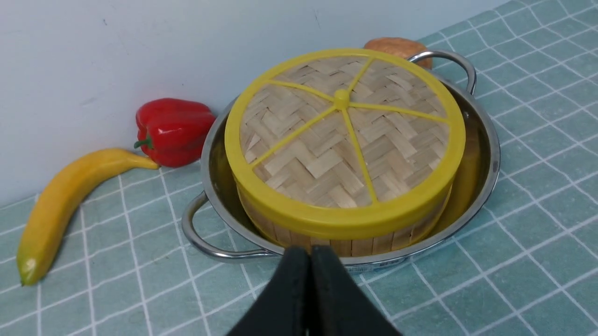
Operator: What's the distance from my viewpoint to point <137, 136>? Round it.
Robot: 0.53 meters
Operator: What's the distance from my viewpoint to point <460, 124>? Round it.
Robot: 0.38 meters
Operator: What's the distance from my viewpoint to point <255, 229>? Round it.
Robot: 0.40 meters
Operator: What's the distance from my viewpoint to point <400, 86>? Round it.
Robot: 0.41 meters
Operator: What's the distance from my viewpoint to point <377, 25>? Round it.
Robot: 0.57 meters
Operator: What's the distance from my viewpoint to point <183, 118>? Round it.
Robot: 0.48 meters
